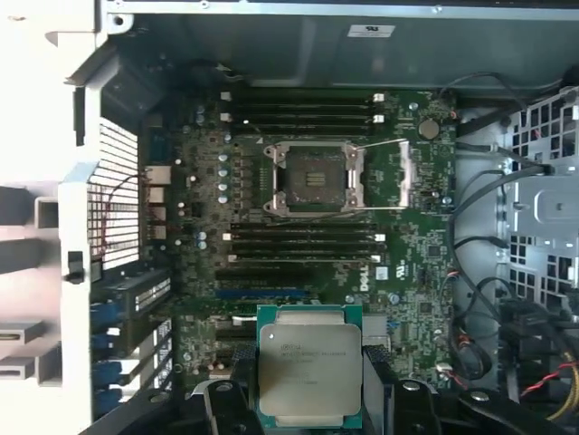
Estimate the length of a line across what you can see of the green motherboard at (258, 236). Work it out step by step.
Actual span ≈ 29.3 cm
Endpoints: (152, 238), (444, 234)
Span in the image = sqrt((444 - 152)^2 + (238 - 234)^2) = 292 px
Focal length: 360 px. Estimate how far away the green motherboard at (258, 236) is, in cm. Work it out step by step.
Distance from the camera = focal length * actual span / span in the image = 360 * 29.3 / 292 = 36.1 cm
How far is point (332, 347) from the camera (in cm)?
14.5
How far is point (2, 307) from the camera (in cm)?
37.0
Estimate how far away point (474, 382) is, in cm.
36.8
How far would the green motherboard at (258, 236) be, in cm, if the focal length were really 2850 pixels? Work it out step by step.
Distance from the camera = focal length * actual span / span in the image = 2850 * 29.3 / 292 = 286.0 cm
